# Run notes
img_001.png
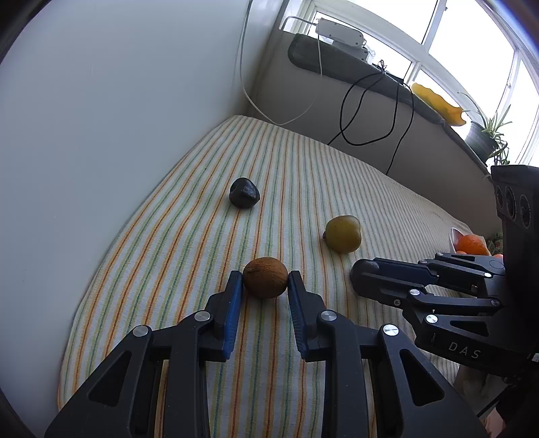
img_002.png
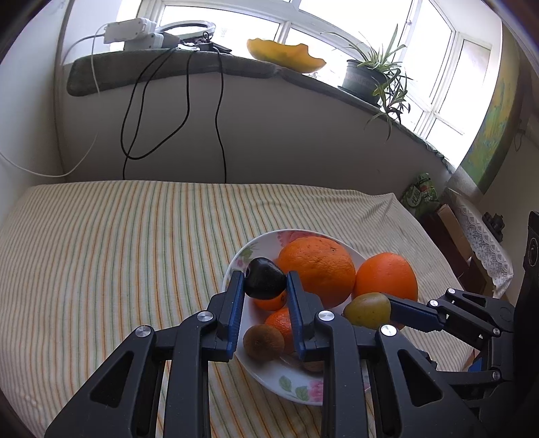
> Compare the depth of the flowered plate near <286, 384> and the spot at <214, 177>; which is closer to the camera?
flowered plate near <286, 384>
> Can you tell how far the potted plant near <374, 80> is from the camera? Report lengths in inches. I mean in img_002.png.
15
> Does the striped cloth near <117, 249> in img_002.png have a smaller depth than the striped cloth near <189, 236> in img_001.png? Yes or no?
no
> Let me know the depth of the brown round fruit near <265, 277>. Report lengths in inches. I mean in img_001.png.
4
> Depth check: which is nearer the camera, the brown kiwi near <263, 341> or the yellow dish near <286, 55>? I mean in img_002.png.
brown kiwi
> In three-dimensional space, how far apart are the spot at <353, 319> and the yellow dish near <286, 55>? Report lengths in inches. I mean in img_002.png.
17
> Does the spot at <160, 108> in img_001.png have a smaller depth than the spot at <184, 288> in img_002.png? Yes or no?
yes
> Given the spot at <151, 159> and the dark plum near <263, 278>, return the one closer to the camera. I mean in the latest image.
dark plum near <263, 278>
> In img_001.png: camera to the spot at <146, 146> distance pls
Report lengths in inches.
5
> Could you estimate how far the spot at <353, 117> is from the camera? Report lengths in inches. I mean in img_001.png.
15
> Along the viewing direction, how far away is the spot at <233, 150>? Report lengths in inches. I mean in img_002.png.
17
